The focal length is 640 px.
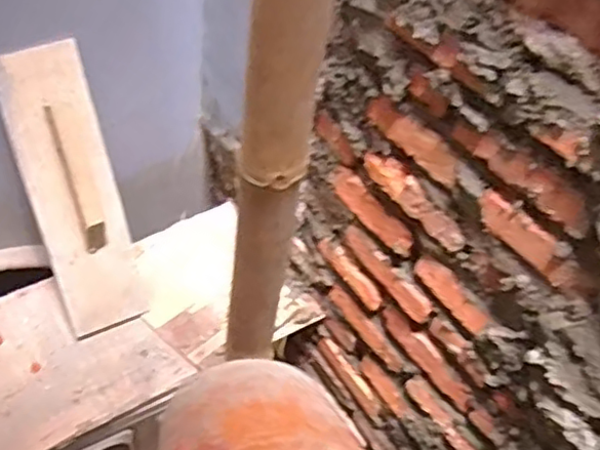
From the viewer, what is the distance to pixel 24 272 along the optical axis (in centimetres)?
114.7

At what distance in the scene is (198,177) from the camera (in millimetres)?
1327

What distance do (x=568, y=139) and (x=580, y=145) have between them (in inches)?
0.51

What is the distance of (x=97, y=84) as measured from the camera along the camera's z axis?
1156 mm

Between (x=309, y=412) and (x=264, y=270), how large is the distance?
0.29 meters

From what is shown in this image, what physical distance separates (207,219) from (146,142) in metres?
0.20

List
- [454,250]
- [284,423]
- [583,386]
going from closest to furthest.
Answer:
[284,423]
[583,386]
[454,250]

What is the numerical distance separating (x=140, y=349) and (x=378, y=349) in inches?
15.98

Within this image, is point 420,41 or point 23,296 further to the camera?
point 23,296

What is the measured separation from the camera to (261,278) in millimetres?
787

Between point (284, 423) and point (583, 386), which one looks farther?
point (583, 386)

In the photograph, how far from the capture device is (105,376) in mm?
1041

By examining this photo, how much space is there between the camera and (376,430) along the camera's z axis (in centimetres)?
119.0

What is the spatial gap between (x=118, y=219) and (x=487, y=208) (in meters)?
0.60

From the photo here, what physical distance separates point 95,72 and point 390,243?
61.2 cm

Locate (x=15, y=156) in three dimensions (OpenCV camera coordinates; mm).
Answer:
(-463, -113, 978)

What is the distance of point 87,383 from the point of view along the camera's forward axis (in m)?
1.02

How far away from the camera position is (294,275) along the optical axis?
3.990ft

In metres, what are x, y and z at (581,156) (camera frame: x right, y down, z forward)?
(0.246, -0.059, 0.663)

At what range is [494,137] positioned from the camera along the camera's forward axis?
29.33 inches

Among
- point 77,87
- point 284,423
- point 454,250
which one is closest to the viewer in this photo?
point 284,423

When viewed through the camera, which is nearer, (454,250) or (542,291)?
(542,291)

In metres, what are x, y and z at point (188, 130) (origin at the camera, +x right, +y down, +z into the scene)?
(-0.230, -0.185, 1.268)
